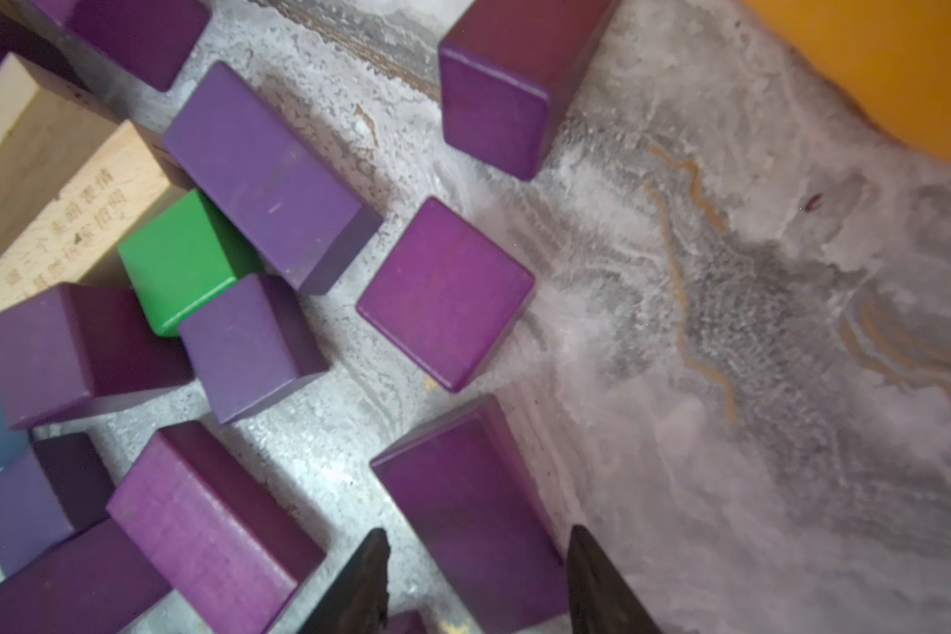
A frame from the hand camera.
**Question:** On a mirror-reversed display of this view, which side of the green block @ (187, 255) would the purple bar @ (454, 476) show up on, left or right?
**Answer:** Left.

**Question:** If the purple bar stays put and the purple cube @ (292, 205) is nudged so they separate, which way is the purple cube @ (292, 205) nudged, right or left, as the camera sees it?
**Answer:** Left.

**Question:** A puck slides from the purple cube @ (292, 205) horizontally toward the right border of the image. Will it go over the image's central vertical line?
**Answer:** Yes.

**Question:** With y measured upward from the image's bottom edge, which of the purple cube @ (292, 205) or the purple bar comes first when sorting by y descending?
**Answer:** The purple cube.

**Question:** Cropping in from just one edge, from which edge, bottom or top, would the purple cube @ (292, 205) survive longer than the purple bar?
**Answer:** Bottom.

